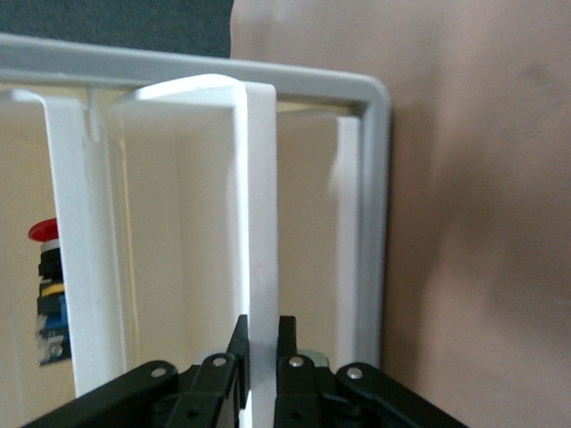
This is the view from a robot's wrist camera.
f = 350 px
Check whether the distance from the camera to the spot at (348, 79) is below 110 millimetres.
nope
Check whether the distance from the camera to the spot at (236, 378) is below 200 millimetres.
yep
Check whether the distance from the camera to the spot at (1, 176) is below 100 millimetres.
nope
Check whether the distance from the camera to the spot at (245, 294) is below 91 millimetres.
nope
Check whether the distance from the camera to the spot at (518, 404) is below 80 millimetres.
nope
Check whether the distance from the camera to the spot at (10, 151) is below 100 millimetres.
nope
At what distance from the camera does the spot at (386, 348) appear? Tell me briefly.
Around 204 millimetres.
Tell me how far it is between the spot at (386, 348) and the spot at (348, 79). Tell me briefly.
153 millimetres or so.
